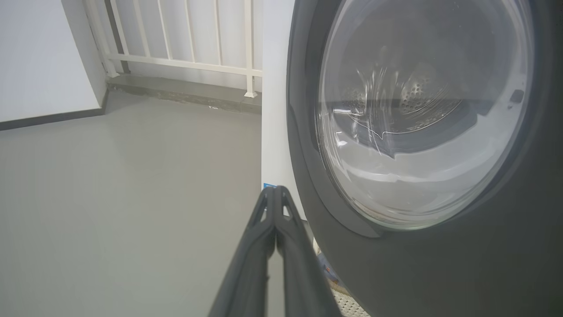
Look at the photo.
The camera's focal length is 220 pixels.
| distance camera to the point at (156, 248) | 562mm |
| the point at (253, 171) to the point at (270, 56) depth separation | 414mm |
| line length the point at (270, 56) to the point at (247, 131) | 697mm |
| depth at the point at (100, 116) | 1154mm |
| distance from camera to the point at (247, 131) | 1106mm |
